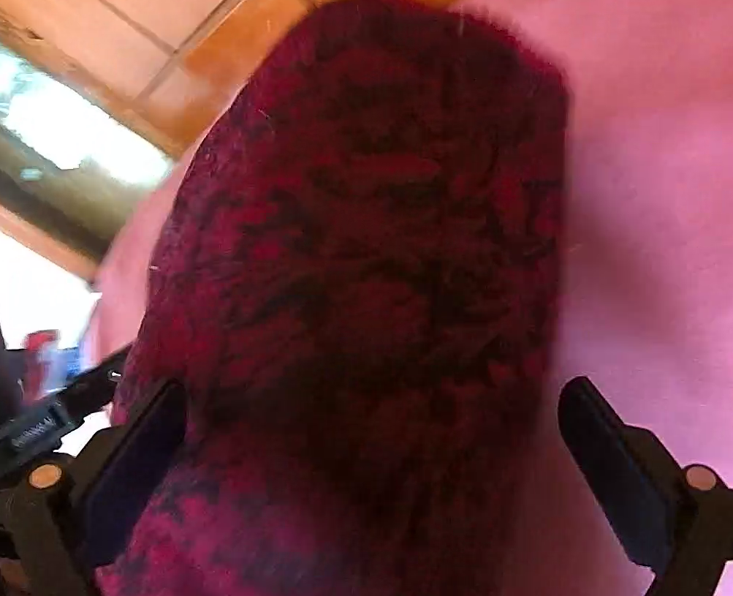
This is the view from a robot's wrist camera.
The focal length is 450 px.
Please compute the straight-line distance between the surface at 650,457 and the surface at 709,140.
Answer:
About 12.8 cm
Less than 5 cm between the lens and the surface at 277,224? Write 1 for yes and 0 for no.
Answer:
0
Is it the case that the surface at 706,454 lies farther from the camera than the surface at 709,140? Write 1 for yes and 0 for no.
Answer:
0
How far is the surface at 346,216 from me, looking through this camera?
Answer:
About 10.7 cm
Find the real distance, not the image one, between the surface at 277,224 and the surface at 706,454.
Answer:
About 13.4 cm
